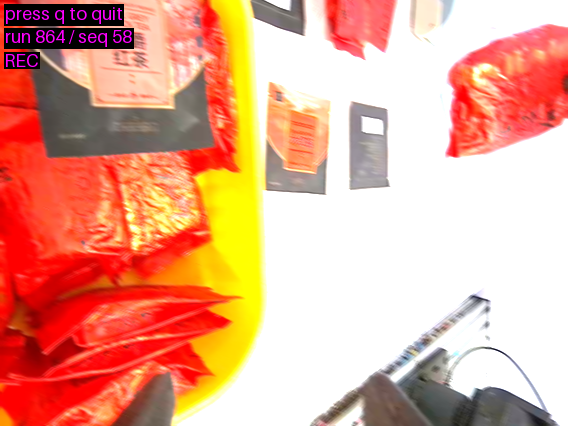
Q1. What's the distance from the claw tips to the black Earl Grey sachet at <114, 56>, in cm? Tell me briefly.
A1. My estimate: 14.9 centimeters.

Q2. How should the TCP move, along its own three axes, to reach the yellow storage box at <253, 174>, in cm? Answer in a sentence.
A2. That's 1.2 centimeters left, 1.7 centimeters up and 12.2 centimeters forward.

